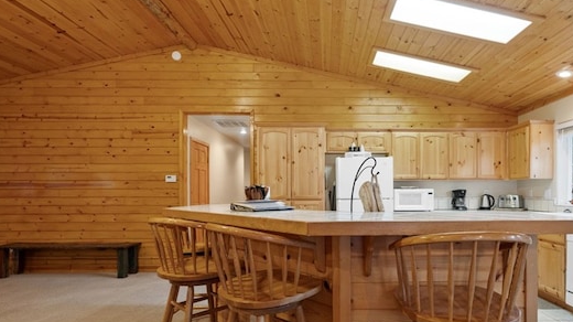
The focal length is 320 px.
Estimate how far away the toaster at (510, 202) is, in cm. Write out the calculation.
Opposite edges: (497, 201), (523, 202)
True span: about 38.1 cm
Span in the image = sqrt((523 - 497)^2 + (202 - 201)^2) = 26 px
Depth = focal length * true span / span in the image = 320 * 38.1 / 26 = 468.9 cm
